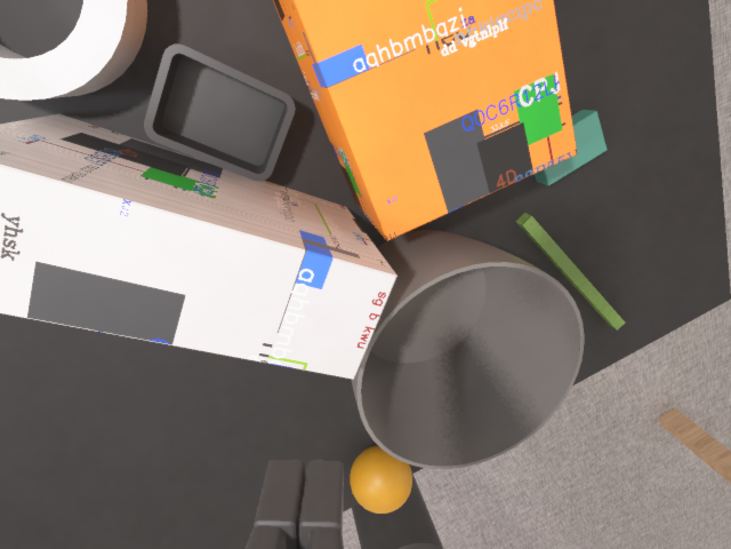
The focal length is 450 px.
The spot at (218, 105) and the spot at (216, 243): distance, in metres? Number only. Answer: 0.138
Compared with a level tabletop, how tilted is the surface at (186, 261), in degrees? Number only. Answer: 0
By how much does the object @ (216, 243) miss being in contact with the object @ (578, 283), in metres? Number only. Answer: 0.144
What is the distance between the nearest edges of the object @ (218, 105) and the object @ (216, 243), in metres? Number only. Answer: 0.004
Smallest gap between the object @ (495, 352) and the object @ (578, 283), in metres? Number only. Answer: 0.038
